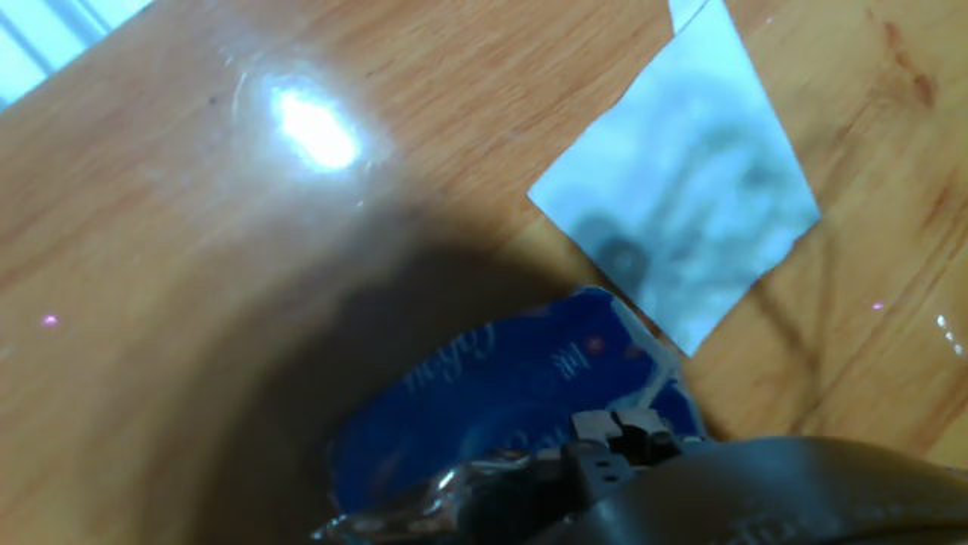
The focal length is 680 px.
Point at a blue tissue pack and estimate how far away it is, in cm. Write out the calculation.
Location: (569, 358)
Edge pixels: (342, 427), (672, 355)
Size in pixels = sqrt((672 - 342)^2 + (427 - 355)^2) = 338 px
True size: about 14.1 cm
Distance from the camera = focal length * true size / size in pixels = 680 * 14.1 / 338 = 28.4 cm
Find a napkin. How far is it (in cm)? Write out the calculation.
Location: (673, 191)
Edge pixels: (598, 266), (764, 91)
Size in pixels = sqrt((764 - 598)^2 + (266 - 91)^2) = 241 px
True size: about 11.7 cm
Distance from the camera = focal length * true size / size in pixels = 680 * 11.7 / 241 = 33.0 cm
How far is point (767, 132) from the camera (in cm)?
33.4
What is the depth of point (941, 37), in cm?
35.5
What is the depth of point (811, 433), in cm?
36.1
